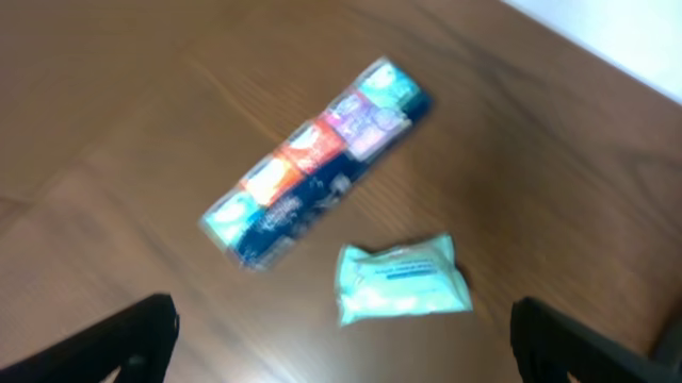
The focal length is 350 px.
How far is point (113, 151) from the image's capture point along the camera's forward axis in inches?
17.76

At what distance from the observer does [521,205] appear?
0.394m

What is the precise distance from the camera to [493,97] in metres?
0.434

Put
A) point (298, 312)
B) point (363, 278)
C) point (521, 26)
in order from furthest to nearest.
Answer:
1. point (521, 26)
2. point (298, 312)
3. point (363, 278)

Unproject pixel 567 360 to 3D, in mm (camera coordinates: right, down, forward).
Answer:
(46, 35, 71)

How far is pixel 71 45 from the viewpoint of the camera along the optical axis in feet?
1.656

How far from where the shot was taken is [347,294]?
354 mm

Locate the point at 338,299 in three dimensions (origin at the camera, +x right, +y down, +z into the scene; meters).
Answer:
(-0.006, 0.118, 0.380)

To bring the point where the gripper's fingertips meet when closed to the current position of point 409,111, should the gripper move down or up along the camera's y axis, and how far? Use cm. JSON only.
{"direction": "up", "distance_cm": 12.2}

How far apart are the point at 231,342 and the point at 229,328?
15 millimetres

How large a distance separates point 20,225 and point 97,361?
512 mm

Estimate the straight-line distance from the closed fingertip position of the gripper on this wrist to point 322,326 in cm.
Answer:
30.1

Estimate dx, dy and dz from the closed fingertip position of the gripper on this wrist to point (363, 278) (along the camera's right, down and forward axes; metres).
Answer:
(0.021, 0.053, 0.255)

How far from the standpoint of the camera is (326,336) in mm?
371

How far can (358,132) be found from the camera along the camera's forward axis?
371mm

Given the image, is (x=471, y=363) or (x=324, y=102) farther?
(x=324, y=102)

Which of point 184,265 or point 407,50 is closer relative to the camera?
point 184,265

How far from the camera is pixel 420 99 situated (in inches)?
14.99

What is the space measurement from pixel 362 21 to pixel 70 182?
1.451ft

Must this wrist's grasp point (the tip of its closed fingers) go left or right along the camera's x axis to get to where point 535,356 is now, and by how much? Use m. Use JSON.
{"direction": "right", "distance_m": 0.047}

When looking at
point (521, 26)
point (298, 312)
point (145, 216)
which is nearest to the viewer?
point (298, 312)

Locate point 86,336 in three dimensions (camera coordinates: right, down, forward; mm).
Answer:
(-51, 29, 67)

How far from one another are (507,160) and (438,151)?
8.2 centimetres

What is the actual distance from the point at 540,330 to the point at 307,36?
18.87 inches

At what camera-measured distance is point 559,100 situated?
0.427 metres

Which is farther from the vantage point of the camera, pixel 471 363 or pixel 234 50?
pixel 234 50

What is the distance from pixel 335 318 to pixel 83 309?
29.3cm
